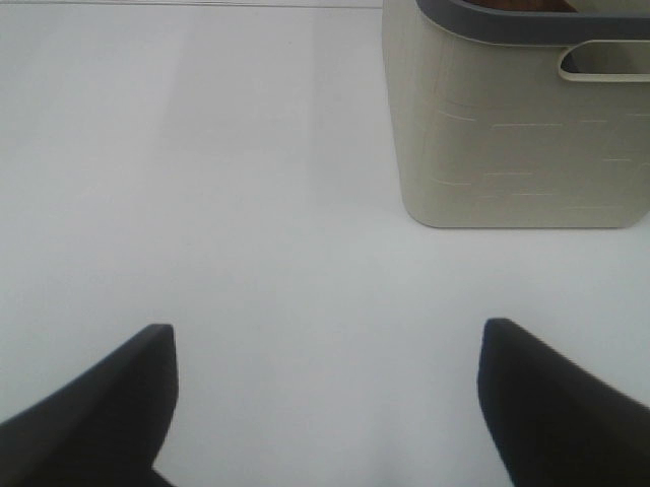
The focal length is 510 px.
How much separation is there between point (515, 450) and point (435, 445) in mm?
257

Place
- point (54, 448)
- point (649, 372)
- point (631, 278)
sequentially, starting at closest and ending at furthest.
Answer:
point (54, 448) < point (649, 372) < point (631, 278)

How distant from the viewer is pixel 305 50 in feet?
2.07

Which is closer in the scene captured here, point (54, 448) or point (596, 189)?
point (54, 448)

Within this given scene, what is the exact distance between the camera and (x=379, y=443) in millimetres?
338

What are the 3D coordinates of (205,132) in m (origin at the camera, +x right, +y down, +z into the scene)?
(-0.125, -0.098, 0.532)

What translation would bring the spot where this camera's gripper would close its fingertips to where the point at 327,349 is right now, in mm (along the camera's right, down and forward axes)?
(2, 61, 260)

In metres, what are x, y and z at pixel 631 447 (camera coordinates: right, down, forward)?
(0.041, 0.030, 0.068)

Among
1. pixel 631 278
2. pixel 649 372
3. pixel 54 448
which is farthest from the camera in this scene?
pixel 631 278

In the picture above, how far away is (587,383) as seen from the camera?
0.292 feet

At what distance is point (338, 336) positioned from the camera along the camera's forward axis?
0.39m

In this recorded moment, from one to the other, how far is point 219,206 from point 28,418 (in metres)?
0.40

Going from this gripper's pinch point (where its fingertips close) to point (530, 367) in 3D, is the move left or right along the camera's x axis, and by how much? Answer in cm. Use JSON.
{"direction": "right", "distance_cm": 3.8}

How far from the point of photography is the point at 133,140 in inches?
20.55

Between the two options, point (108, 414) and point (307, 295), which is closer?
point (108, 414)

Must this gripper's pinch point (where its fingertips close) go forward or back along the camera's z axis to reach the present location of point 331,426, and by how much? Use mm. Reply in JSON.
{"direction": "forward", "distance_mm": 224}

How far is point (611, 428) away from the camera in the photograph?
74 mm

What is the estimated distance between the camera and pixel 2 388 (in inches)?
14.06

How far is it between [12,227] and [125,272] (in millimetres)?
117

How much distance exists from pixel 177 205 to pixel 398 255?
20.6 centimetres

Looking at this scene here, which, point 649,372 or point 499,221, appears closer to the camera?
point 649,372

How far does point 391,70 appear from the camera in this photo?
0.52 meters

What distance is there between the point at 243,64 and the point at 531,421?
1.903 ft

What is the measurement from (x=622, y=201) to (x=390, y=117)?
241 mm

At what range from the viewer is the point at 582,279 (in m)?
0.42

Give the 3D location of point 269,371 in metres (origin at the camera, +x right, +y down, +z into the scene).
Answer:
(-0.040, 0.106, 0.369)

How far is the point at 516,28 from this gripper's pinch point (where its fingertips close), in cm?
23.0
